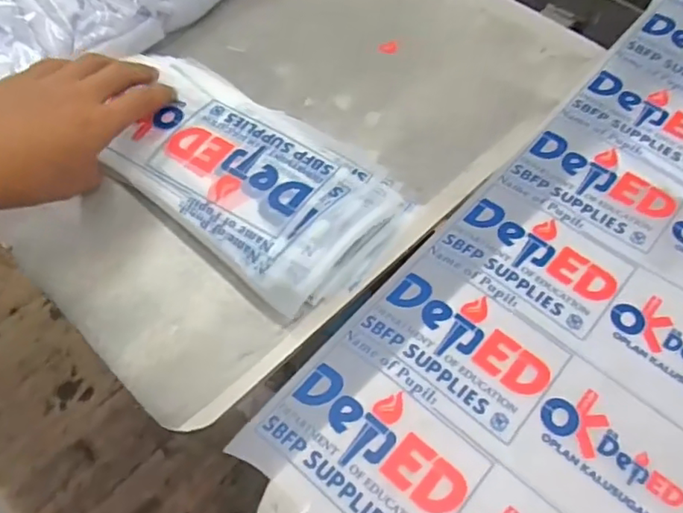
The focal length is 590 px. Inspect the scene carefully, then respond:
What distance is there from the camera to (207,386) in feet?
1.281

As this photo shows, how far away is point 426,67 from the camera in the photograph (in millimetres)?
575

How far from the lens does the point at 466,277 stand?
44.5cm

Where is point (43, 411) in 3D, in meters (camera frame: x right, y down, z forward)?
(-0.589, 0.306, 1.166)

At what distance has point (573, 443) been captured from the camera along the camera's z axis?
1.235 ft

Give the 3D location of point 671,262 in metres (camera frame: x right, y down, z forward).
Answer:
(0.256, 0.004, 0.456)

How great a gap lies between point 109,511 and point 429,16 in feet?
3.233

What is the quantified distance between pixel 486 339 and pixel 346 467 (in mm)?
134

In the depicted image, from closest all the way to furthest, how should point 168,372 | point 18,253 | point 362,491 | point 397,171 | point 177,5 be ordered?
point 362,491 < point 168,372 < point 18,253 < point 397,171 < point 177,5

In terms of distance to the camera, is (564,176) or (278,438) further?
(564,176)

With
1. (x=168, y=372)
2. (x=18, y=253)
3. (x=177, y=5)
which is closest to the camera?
(x=168, y=372)

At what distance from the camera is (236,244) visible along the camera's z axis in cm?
42.9

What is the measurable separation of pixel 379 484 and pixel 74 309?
9.55 inches

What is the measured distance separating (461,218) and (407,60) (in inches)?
7.66

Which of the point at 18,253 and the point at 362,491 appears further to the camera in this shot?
the point at 18,253

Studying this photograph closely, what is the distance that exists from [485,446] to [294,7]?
1.572ft

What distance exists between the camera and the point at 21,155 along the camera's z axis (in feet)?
1.199

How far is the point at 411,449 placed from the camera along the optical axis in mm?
371

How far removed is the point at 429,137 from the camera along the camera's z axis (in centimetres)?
52.6

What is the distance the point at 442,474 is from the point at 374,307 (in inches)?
4.96

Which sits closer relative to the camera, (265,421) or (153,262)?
(265,421)

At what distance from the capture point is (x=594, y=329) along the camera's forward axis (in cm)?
42.4

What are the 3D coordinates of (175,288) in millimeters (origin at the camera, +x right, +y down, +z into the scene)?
(-123, 23, 436)
